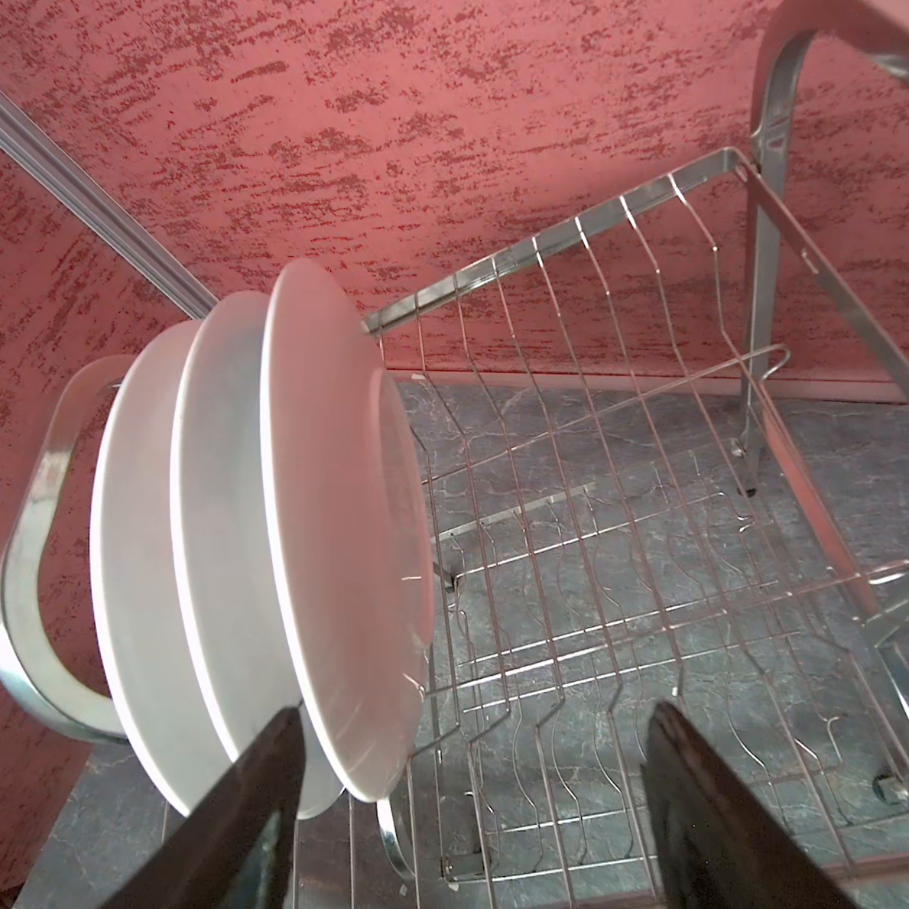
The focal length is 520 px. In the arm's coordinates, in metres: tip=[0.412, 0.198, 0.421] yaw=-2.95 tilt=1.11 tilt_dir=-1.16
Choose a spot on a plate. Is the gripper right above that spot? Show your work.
Plate: at (340, 469)
Going straight down, the gripper lands at: (671, 813)
Offset right in the image ≈ -0.042 m
Offset up in the image ≈ 0.067 m
Image right, in the arm's axes = (cos(yaw), sin(yaw)) = (cos(-2.95), sin(-2.95)) = (-0.982, -0.190)
Image up, in the arm's axes = (-sin(yaw), cos(yaw)) = (0.190, -0.982)
Move = offset right × image right + offset up × image up = -0.042 × (-0.982, -0.190) + 0.067 × (0.190, -0.982) = (0.054, -0.058) m
Target = tip + move = (0.412, 0.198) + (0.054, -0.058) = (0.466, 0.140) m
Distance to move = √(0.054² + (-0.058)²) = 0.079 m
Lined up (within 0.02 m)? 0.079 ≥ 0.02, so no
